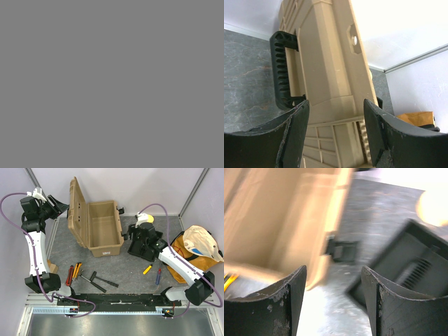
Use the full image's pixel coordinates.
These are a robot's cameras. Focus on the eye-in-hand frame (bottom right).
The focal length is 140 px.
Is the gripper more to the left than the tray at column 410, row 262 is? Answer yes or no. yes
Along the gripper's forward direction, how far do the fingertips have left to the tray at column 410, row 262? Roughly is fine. about 14 centimeters
